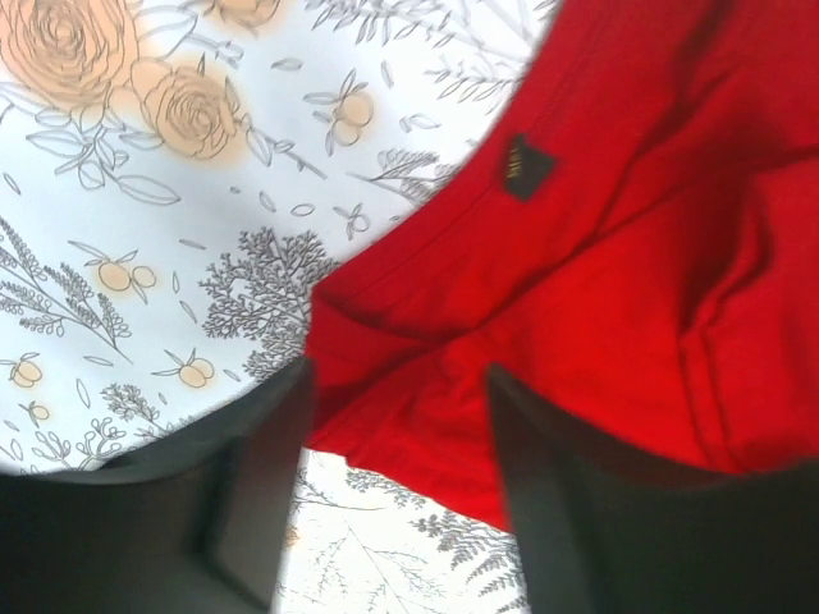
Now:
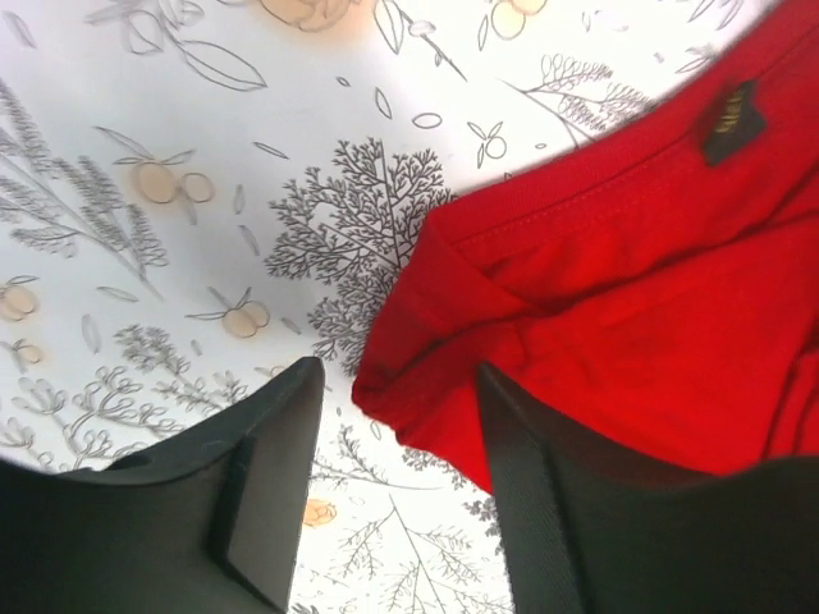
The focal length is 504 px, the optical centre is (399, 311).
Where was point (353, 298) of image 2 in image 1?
[276, 349]
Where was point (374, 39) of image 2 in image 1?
[250, 158]
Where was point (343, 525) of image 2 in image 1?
[308, 545]
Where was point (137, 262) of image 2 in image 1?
[109, 336]
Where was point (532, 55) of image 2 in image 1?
[371, 153]
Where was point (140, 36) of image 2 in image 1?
[89, 177]
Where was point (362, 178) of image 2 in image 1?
[263, 257]
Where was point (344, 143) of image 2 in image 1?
[245, 233]
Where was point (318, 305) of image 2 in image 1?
[249, 357]
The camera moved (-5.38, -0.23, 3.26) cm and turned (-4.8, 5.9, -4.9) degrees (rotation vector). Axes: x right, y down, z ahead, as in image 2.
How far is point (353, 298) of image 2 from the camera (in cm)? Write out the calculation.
In image 1: (276, 349)
Lens distortion: small
Without the rotation = (276, 349) rotated by (4.8, -5.9, 4.9) degrees = (219, 294)
Disparity in x = 219 - 353 = -134 px
Pixels from centre = 219 - 399 = -180 px
Depth = (focal length · move right - pixels from centre · move ahead) / disparity = (504 · (-5.38) - (-180) · 3.26) / (-134) = (-2711.52 - (-586.8)) / (-134) = -2124.72 / (-134) = 15.9 cm
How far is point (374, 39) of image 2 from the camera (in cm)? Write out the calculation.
In image 1: (250, 158)
Lens distortion: small
Without the rotation = (250, 158) rotated by (4.8, -5.9, 4.9) degrees = (203, 89)
Disparity in x = 203 - 374 = -171 px
Pixels from centre = 203 - 399 = -196 px
Depth = (focal length · move right - pixels from centre · move ahead) / disparity = (504 · (-5.38) - (-196) · 3.26) / (-171) = (-2711.52 - (-638.96)) / (-171) = -2072.56 / (-171) = 12.1 cm
